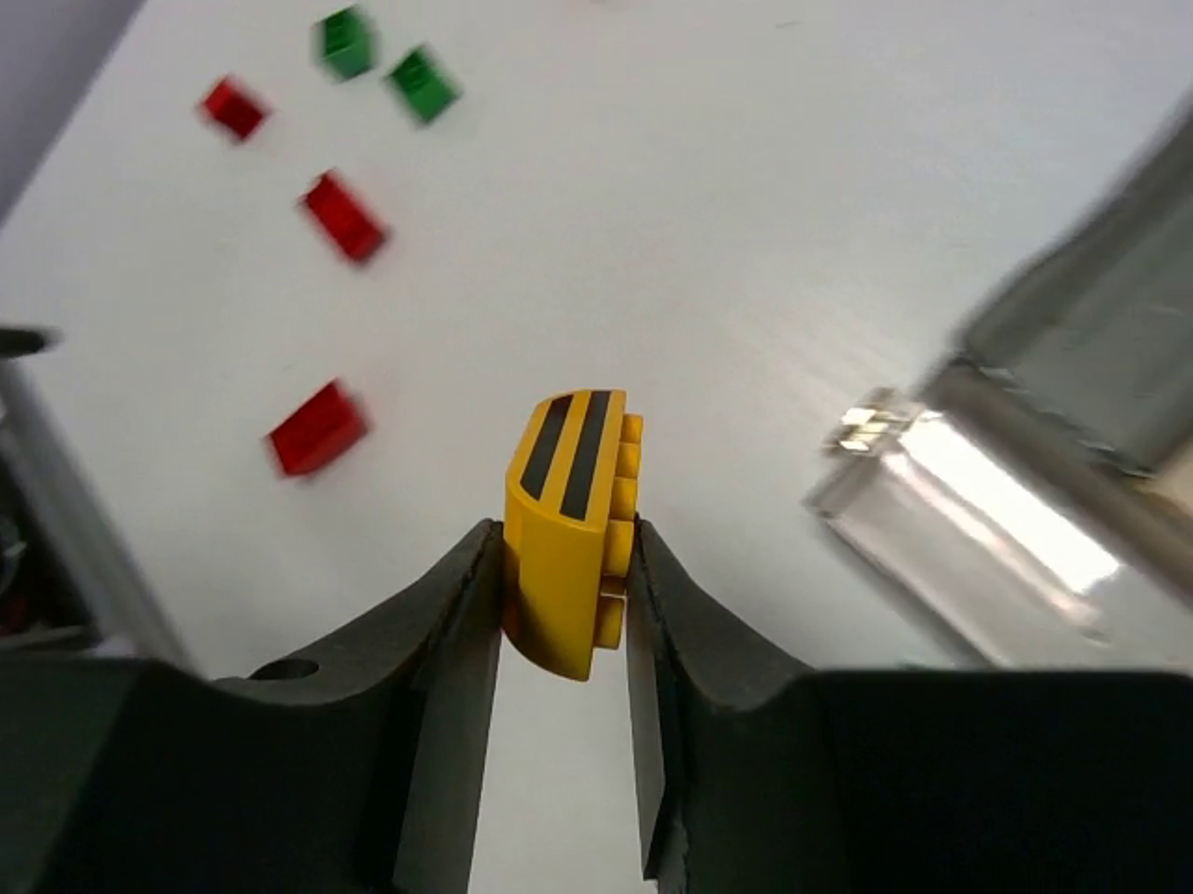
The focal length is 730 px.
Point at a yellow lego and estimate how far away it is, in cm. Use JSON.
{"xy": [569, 531], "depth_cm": 12.4}
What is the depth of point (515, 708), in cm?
39.2
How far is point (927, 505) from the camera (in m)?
0.326
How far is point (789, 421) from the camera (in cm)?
35.5
